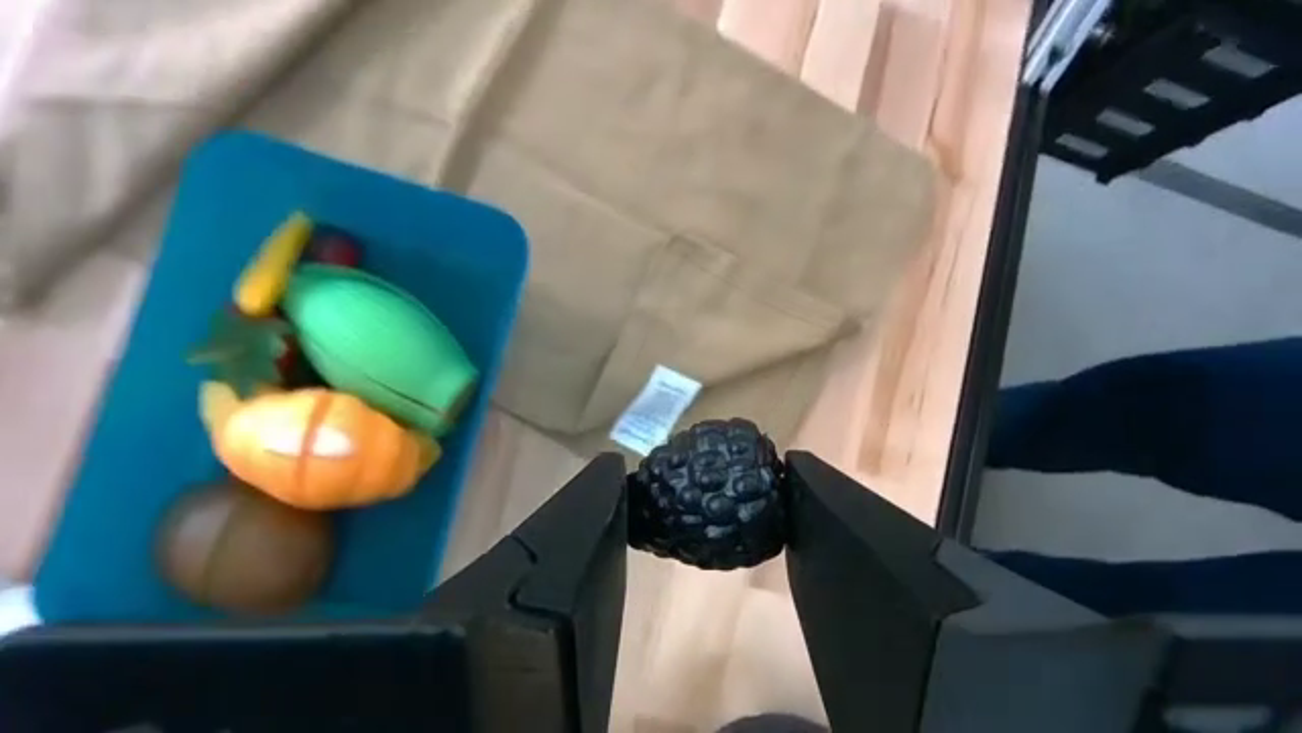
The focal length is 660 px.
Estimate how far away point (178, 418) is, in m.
0.26
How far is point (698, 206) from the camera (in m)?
0.34
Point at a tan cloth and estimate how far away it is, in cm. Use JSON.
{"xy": [672, 245], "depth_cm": 33.3}
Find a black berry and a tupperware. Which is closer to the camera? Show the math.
Black berry: at (706, 489), depth ≈ 10.0 cm
Tupperware: at (102, 532), depth ≈ 23.5 cm
Depths: 10.0 < 23.5
Closer to the camera: black berry
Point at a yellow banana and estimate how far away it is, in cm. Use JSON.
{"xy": [275, 267], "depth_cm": 26.4}
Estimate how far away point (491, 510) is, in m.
0.31
